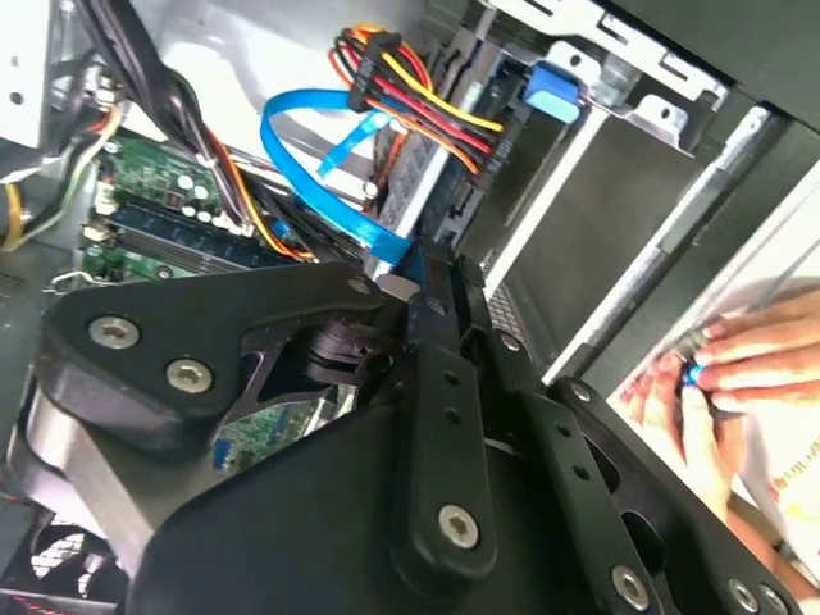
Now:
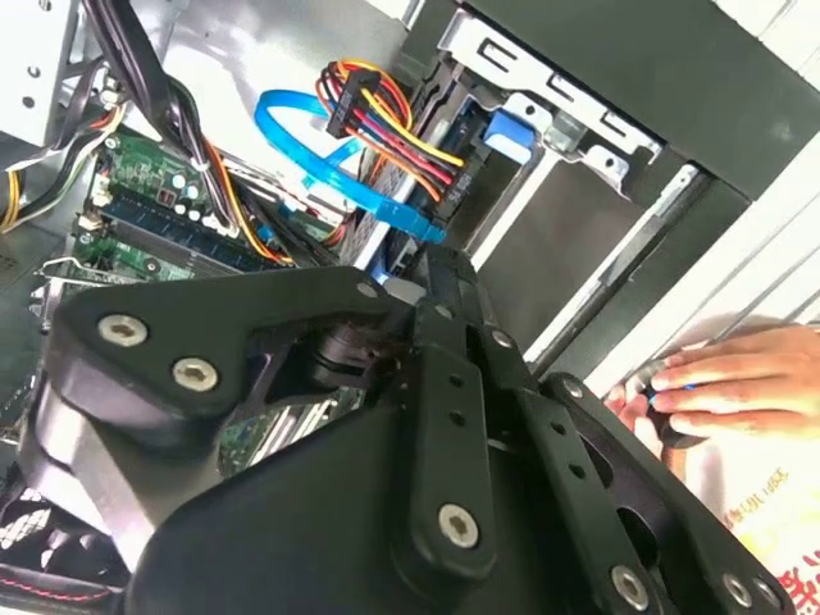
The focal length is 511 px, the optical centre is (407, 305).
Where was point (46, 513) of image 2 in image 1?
[80, 536]
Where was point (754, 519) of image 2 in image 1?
[797, 485]
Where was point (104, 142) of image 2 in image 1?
[104, 147]
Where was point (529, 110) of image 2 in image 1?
[574, 61]
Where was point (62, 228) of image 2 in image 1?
[68, 242]
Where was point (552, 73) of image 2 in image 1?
[603, 12]
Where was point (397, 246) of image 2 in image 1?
[430, 228]
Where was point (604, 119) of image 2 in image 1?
[663, 62]
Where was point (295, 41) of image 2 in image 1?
[295, 21]
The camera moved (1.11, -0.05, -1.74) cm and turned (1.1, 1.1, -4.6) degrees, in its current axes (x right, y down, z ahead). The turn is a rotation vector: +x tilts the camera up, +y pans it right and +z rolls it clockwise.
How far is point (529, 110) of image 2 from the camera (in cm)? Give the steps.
Same point in image 1: (574, 61)
Lens distortion: small
Without the rotation = (574, 61) rotated by (-1.1, -1.1, 4.6) degrees = (580, 88)
Shift in x = 580 - 529 = 51 px
Pixels from centre = 580 - 407 = 173 px
Depth = (focal length * move right - pixels from centre * move ahead) / shift = (511 * 1.11 - 173 * (-1.74)) / 51 = (567.21 - (-301.02)) / 51 = 868.23 / 51 = 17.0 cm
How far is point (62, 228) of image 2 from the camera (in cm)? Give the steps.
Same point in image 1: (68, 242)
Lens distortion: small
Without the rotation = (68, 242) rotated by (-1.1, -1.1, 4.6) degrees = (60, 224)
Shift in y = 224 - 228 = -4 px, too small to triangulate
Depth by eye ≈ 34.0 cm
